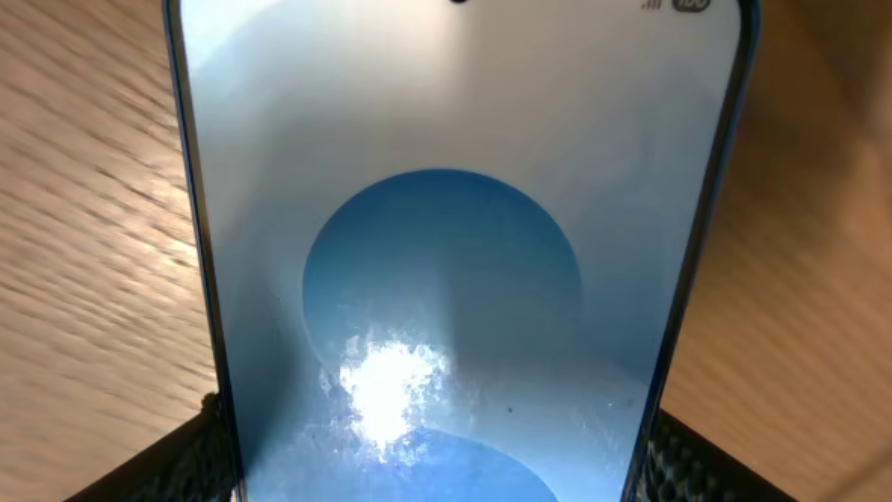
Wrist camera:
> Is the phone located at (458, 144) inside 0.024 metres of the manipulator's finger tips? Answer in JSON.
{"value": false}
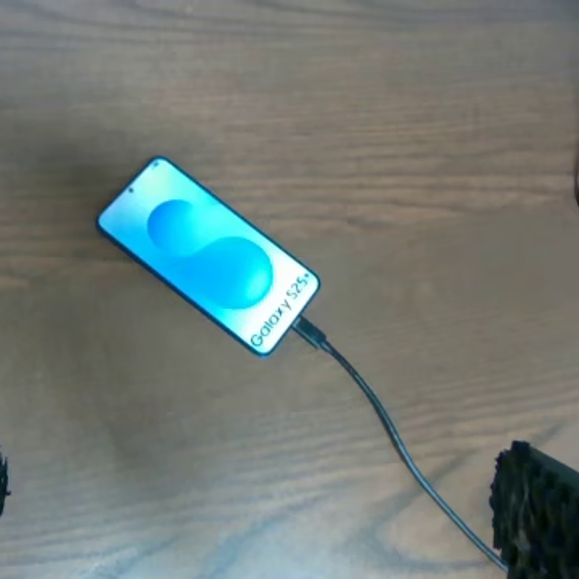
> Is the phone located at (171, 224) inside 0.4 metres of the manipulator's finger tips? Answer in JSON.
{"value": true}
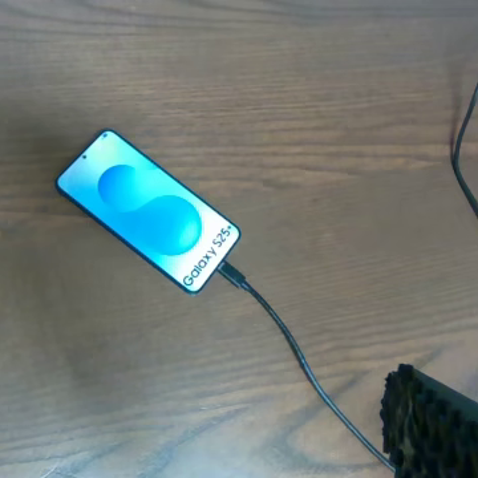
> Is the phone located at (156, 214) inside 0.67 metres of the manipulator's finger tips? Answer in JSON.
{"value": true}
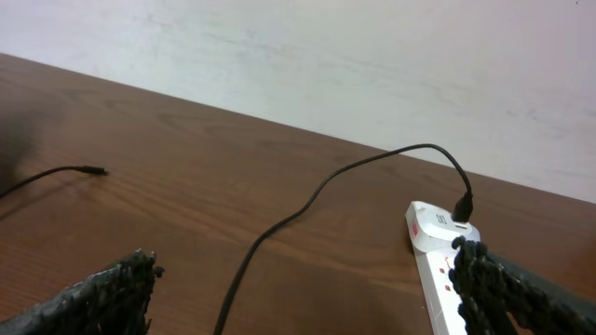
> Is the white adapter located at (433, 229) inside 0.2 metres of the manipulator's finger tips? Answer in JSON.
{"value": false}
